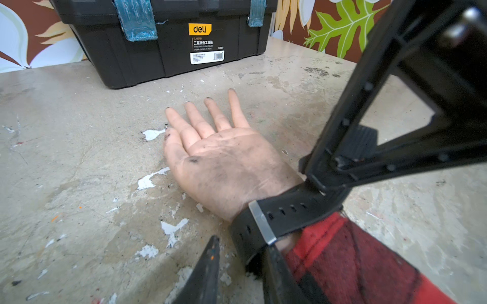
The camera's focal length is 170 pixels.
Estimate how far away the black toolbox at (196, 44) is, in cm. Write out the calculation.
True size ≈ 38.6 cm
Endpoints: (80, 44), (266, 44)
Size in the image = 266 - 80 = 186 px
Depth = focal length × true size / size in the image = 170 × 38.6 / 186 = 35.3 cm
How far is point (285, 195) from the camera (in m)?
0.098
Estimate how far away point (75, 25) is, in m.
0.225
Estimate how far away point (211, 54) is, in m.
0.373
